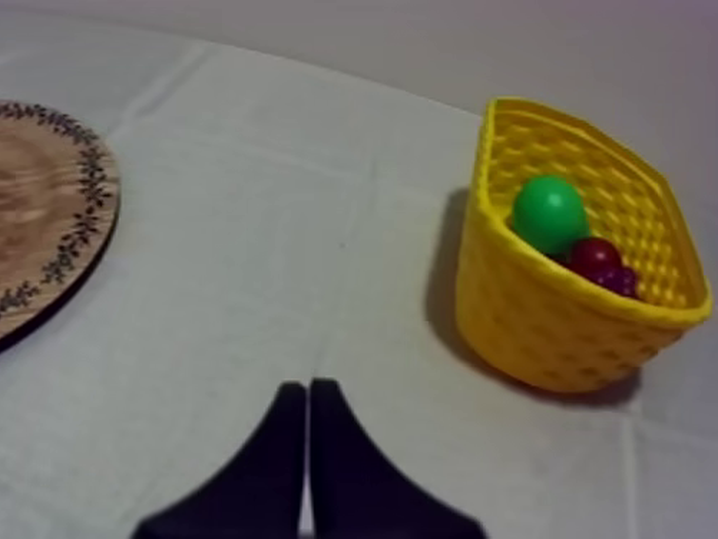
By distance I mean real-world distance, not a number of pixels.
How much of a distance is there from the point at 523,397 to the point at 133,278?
0.860 feet

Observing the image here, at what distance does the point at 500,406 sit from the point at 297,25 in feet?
1.54

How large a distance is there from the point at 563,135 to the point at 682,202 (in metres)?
0.31

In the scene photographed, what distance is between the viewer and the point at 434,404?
325mm

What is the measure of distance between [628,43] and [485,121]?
32.0 cm

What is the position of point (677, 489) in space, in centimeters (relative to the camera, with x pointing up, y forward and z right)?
(-15.1, 32.0, 22.3)

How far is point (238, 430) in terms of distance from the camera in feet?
0.92

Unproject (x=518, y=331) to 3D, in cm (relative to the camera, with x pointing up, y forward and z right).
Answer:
(-3.7, 32.0, 9.4)

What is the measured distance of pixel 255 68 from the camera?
572mm

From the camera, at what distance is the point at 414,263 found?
0.41 metres

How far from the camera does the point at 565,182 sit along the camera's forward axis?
439mm

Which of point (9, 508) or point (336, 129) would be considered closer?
point (9, 508)

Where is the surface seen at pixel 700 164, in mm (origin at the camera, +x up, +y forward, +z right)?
(137, 619, 446)

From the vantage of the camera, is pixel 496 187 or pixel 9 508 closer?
pixel 9 508

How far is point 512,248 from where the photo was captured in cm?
28.6

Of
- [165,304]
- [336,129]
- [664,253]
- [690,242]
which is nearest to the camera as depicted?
[165,304]

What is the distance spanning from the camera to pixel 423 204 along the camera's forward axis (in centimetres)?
46.6

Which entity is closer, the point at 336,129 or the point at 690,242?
the point at 690,242

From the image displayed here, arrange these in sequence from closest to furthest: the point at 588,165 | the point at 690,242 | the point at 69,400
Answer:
the point at 69,400
the point at 690,242
the point at 588,165

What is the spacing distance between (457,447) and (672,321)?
0.471 ft

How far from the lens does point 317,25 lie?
23.12 inches

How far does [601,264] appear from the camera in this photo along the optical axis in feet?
1.33

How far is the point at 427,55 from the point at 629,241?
31.0 centimetres
